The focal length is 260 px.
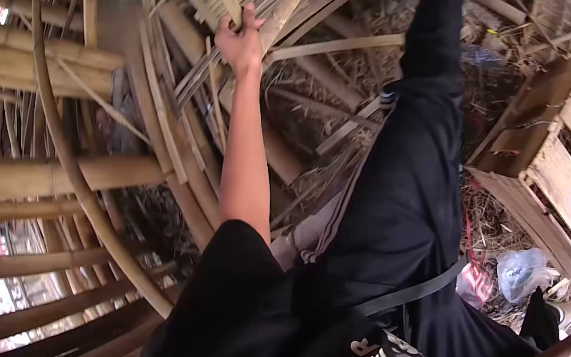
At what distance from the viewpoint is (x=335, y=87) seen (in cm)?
69.6

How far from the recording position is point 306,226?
0.516 m

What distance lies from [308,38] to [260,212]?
577 mm

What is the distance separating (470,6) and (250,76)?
2.373ft

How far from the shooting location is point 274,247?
0.535 m

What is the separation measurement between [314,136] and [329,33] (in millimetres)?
320

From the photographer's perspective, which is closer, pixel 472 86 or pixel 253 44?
pixel 253 44

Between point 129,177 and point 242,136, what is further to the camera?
point 129,177

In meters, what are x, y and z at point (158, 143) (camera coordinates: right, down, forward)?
(-0.421, -0.100, 0.789)

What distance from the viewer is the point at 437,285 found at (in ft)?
1.078

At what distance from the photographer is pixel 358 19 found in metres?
0.636

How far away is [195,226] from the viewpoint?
0.810 metres

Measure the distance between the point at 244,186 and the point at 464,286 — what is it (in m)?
0.479

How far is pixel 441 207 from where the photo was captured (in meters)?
0.351

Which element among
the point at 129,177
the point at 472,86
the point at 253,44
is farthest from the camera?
the point at 129,177

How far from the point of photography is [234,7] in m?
0.387

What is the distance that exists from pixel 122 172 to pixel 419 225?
111.4 centimetres

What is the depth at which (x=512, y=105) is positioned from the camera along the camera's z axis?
1.634 ft

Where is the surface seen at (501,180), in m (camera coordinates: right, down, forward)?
(0.412, 0.017, 0.386)

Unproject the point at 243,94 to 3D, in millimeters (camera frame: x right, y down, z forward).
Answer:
(-68, -127, 392)

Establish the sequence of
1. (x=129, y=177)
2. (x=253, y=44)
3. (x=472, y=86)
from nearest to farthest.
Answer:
(x=253, y=44) → (x=472, y=86) → (x=129, y=177)

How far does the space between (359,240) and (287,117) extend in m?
0.518
